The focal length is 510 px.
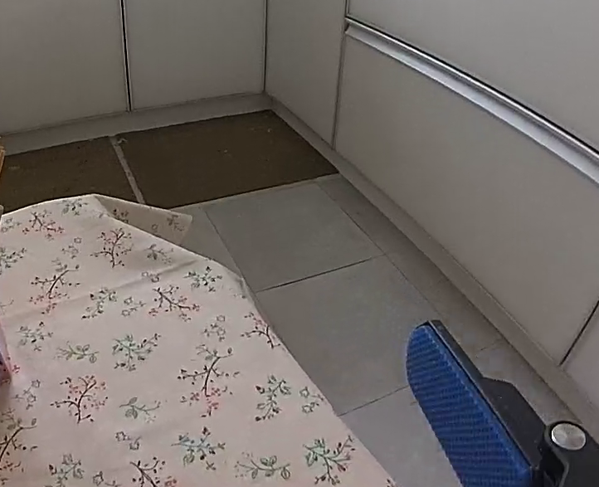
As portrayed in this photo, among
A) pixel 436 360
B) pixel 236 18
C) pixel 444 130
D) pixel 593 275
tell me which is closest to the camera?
pixel 436 360

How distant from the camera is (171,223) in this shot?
762mm

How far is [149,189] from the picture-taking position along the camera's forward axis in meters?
1.178

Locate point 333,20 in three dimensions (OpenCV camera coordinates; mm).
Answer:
(90, -488, 1061)

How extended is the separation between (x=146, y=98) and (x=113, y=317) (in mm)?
954

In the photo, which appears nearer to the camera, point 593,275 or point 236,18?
point 593,275

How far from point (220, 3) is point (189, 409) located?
112.6 centimetres

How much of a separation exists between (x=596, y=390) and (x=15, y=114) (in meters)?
1.402

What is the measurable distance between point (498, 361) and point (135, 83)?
110.1 cm

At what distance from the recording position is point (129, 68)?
4.046 ft

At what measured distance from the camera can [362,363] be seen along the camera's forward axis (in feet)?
2.748

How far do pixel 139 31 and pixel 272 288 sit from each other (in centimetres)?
75.0

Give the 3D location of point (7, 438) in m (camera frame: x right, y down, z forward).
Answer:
(-0.251, 0.184, 0.383)

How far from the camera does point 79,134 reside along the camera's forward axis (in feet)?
4.236

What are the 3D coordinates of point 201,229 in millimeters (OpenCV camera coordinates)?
(-208, -29, 1076)

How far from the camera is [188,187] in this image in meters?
1.192

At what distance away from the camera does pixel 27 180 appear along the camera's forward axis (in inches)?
45.14

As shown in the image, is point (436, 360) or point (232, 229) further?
point (232, 229)

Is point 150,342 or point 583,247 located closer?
point 150,342

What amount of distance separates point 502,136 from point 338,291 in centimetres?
41.5

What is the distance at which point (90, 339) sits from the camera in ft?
1.609

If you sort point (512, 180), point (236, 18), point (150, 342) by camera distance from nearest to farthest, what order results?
point (150, 342)
point (512, 180)
point (236, 18)

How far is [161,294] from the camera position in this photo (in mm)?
554
